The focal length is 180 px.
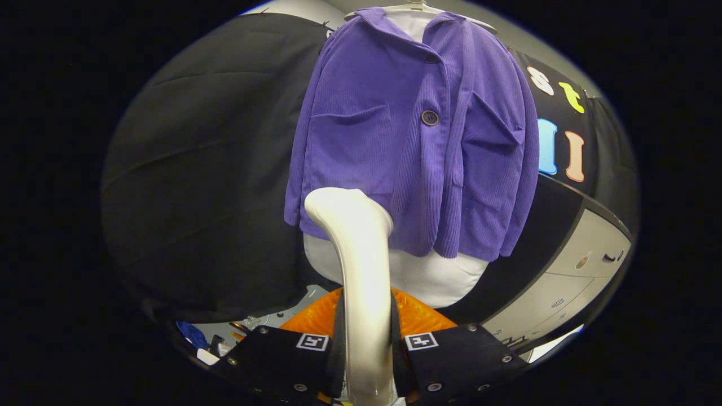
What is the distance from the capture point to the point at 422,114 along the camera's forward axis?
18.3 cm

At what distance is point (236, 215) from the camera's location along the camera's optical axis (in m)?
0.645

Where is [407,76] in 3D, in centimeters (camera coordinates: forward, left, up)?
(18.0, -5.4, 20.6)

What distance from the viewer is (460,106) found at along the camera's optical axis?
0.157 meters

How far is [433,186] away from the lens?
0.568ft

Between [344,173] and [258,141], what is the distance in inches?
25.03

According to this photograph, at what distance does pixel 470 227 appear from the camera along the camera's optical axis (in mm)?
193

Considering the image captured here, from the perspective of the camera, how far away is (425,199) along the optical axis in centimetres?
17.9

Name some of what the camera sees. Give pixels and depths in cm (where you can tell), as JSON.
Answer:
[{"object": "white padded form", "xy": [434, 276], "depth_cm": 21.9}, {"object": "white hanger", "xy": [417, 6]}, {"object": "purple corduroy jacket", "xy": [406, 141], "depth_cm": 19.9}, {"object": "garment steamer", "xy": [356, 270], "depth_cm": 11.3}]

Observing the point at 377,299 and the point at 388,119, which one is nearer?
the point at 377,299

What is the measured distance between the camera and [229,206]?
613 millimetres

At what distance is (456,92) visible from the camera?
15.7 centimetres

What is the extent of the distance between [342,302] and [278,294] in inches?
38.97

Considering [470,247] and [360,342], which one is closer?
[360,342]

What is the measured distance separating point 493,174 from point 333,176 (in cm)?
21.2

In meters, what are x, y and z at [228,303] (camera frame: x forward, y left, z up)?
(0.600, 0.691, -0.533)

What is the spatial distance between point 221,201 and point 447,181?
0.784m

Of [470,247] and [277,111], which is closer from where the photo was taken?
[470,247]
